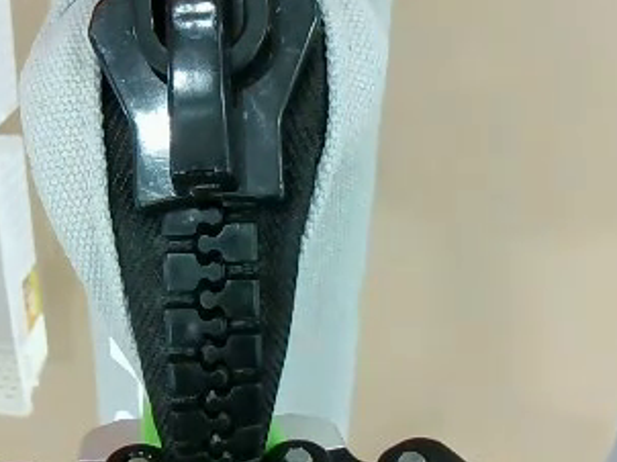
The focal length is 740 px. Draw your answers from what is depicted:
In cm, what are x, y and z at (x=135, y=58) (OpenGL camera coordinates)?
(-2.6, 2.6, -10.8)

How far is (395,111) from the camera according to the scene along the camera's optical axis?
1.677ft

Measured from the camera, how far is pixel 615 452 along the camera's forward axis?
5.584 ft

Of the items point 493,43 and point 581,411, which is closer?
point 493,43

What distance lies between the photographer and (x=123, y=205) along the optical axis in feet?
0.36

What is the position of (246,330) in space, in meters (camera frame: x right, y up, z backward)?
(-0.009, -0.014, -0.107)

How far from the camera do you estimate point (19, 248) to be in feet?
1.67

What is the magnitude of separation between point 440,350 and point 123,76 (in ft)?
1.65

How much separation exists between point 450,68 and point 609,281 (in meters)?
0.21

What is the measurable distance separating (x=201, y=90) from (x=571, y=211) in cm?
48.5

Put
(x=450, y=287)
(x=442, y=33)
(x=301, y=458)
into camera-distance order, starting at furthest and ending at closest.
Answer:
(x=450, y=287)
(x=442, y=33)
(x=301, y=458)

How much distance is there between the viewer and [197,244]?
106 mm

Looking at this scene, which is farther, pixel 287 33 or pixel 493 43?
pixel 493 43

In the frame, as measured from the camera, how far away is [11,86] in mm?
487

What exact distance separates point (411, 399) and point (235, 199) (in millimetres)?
520

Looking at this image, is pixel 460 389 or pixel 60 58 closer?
pixel 60 58

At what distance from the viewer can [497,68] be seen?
1.638ft

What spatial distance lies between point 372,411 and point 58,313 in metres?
0.27

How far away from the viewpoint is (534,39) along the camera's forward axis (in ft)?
1.61

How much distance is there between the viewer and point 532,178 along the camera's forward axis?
52.9 centimetres

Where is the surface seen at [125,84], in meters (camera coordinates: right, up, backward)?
(-0.028, 0.022, -0.109)

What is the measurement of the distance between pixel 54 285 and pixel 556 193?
0.39 meters

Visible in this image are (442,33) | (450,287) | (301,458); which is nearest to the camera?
(301,458)
